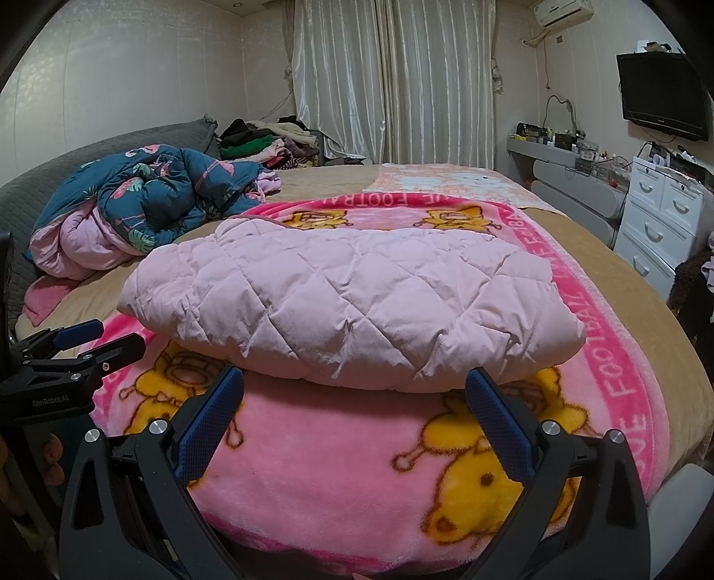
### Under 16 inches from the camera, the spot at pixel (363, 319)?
yes

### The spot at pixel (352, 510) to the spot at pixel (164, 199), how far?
41.3 inches

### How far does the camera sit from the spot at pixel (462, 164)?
99.6 inches

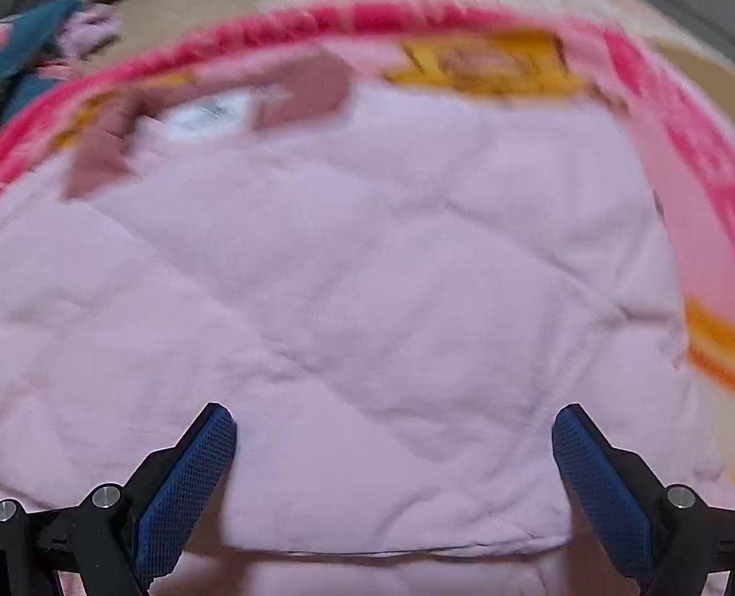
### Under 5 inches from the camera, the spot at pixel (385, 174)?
no

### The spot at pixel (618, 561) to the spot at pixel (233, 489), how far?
3.9 inches

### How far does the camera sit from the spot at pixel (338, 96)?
9.3 inches

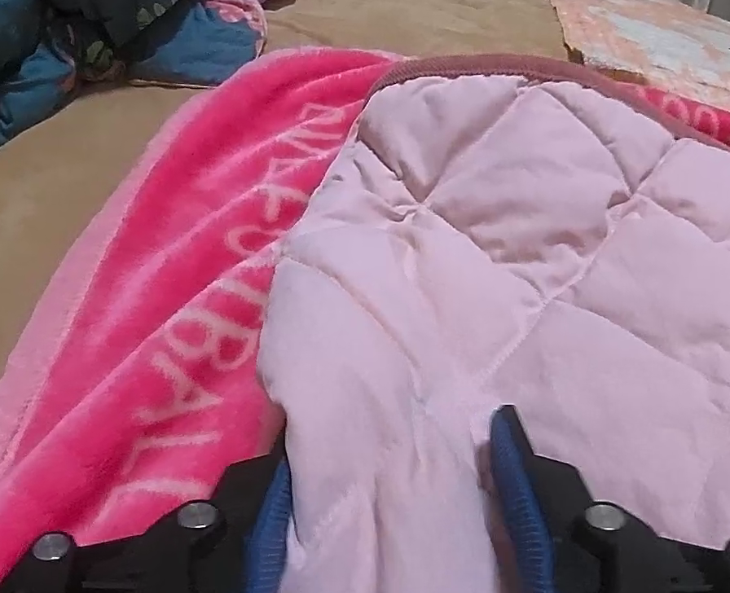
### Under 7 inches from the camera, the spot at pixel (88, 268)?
no

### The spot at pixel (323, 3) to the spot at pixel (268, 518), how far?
32.7 inches

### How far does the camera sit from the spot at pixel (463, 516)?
3.9 inches

